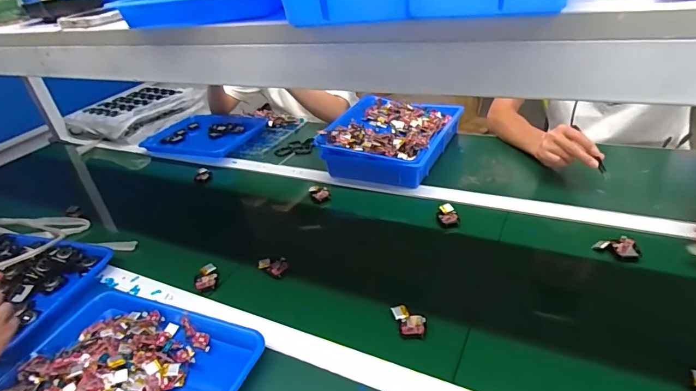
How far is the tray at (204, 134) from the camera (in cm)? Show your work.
Opposite edges: (140, 144), (266, 120)
Real size ≈ 39.2 cm
Apparent size = √((266 − 140)² + (144 − 120)²) = 128 px
Focal length ≈ 410 px
Depth = focal length × real size ÷ apparent size = 410 × 39.2 ÷ 128 = 125.6 cm
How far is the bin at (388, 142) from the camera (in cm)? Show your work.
Opposite edges: (320, 132), (446, 148)
Real size ≈ 31.5 cm
Apparent size = √((446 − 320)² + (148 − 132)²) = 127 px
Depth = focal length × real size ÷ apparent size = 410 × 31.5 ÷ 127 = 101.7 cm
